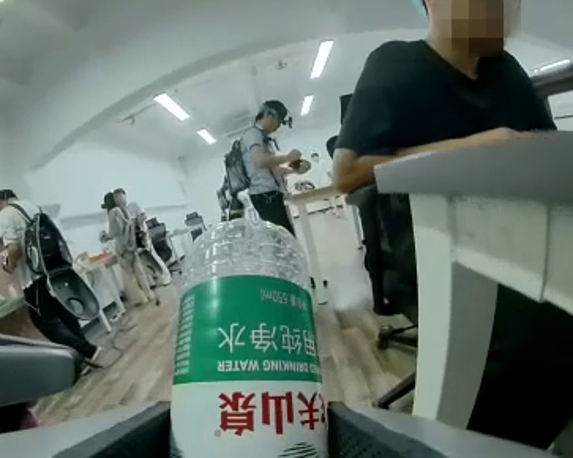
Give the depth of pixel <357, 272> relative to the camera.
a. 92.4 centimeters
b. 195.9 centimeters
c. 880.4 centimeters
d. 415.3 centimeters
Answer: b. 195.9 centimeters
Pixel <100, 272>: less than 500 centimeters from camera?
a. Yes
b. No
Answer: a. Yes
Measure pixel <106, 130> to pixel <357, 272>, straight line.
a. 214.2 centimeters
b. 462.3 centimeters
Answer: b. 462.3 centimeters
